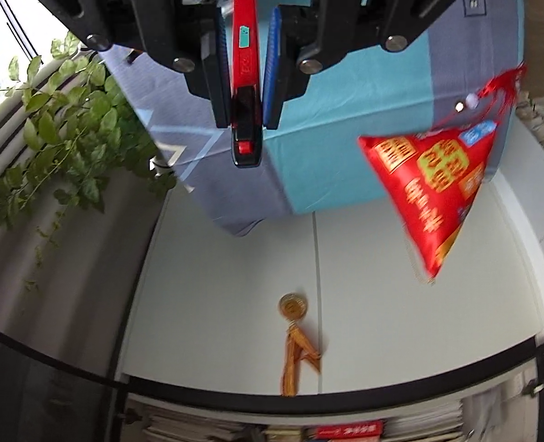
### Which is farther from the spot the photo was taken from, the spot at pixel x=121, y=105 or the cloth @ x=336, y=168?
the spot at pixel x=121, y=105

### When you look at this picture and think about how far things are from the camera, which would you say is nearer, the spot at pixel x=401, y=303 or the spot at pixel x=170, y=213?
the spot at pixel x=401, y=303

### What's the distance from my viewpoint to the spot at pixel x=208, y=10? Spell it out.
six centimetres

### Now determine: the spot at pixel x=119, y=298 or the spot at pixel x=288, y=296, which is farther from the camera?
the spot at pixel x=119, y=298

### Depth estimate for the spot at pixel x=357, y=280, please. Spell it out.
fifty-nine centimetres

